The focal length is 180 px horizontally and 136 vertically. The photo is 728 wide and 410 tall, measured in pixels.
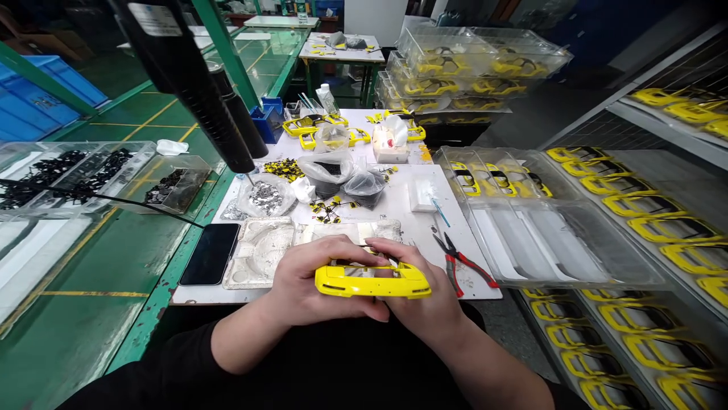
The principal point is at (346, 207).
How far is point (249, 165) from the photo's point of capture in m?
0.259

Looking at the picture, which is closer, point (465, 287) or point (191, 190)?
point (465, 287)

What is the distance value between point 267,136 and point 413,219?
0.566 meters

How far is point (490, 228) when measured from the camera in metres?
0.586

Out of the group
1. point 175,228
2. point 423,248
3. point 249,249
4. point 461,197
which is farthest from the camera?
point 461,197

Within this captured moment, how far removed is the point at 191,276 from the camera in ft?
1.141

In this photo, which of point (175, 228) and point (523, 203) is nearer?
point (175, 228)

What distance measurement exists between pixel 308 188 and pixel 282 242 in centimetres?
17.7

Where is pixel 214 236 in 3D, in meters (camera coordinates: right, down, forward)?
(-0.295, 0.087, 0.402)

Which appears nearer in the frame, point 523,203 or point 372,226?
point 372,226

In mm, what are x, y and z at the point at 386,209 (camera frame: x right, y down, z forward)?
(103, 7, 454)

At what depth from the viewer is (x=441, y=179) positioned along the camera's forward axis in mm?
513

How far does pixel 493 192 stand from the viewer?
0.638 meters

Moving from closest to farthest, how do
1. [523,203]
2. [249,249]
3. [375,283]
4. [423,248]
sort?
[375,283] < [249,249] < [423,248] < [523,203]

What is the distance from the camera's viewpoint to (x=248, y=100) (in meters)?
0.613

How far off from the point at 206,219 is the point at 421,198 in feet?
1.727

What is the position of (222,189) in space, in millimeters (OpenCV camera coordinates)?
(-334, -62, 485)

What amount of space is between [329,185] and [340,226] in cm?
13.4

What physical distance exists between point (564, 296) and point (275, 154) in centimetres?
161.8

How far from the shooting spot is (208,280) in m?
0.345

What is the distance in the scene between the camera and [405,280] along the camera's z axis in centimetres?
13.7

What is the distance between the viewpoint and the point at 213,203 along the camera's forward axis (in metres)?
0.458

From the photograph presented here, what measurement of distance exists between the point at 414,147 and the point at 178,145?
2.566 feet
